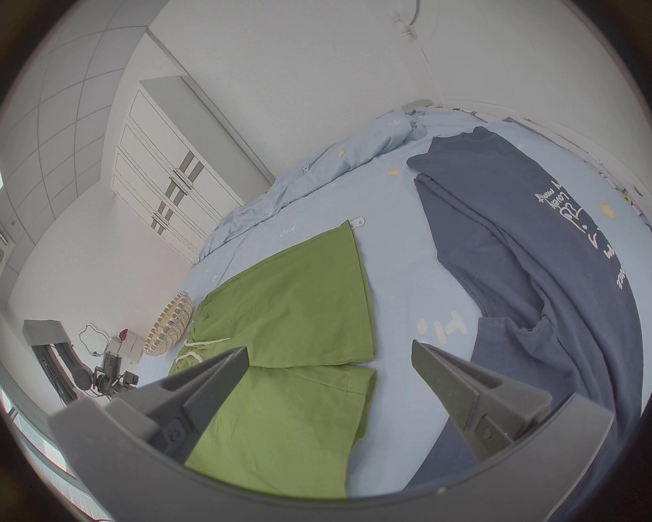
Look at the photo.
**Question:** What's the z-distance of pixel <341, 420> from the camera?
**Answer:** The camera sees pixel <341, 420> at a depth of 12.4cm.

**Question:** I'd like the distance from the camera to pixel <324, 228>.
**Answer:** The image puts pixel <324, 228> at a depth of 39.7cm.

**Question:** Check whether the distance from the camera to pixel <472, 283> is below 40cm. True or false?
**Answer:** True.

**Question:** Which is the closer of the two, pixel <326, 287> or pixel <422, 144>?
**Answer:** When pixel <326, 287> and pixel <422, 144> are compared by distance to the camera, the closer is pixel <326, 287>.

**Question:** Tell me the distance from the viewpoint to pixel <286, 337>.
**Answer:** The distance between the lens and pixel <286, 337> is 20.7cm.

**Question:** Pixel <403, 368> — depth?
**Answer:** The depth of pixel <403, 368> is 14.3cm.

